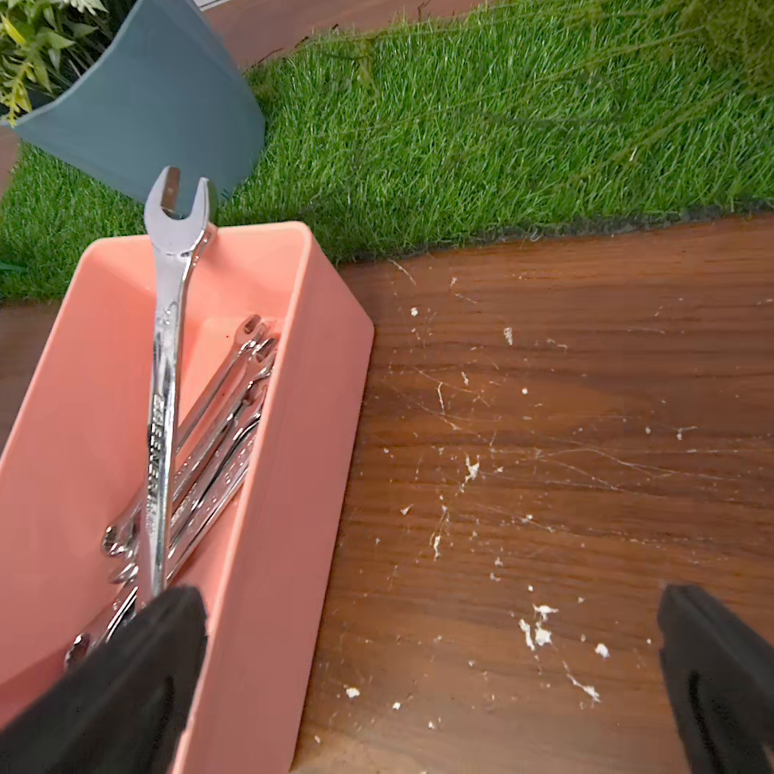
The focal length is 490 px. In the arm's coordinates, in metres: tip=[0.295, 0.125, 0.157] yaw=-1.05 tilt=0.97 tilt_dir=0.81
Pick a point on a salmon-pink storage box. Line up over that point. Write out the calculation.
Salmon-pink storage box: pixel (293, 427)
Going straight down, the gripper lands at: (528, 603)
Gap right in the picture: about -0.085 m
Gap up in the picture: about 0.064 m
Picture right, in the arm's axes = (cos(yaw), sin(yaw)) = (cos(-1.05), sin(-1.05)) = (0.498, -0.867)
Picture up, in the arm's axes = (-sin(yaw), cos(yaw)) = (0.867, 0.498)
Move = gap right * picture right + gap up * picture up = -0.085 * (0.498, -0.867) + 0.064 * (0.867, 0.498) = (0.013, 0.106) m
Goal = tip + move = (0.295, 0.125) + (0.013, 0.106) = (0.308, 0.231) m
Length of the move = sqrt(0.013^2 + 0.106^2) = 0.107 m
Lined up before the move (within 0.02 m)? 0.107 >= 0.02, so no
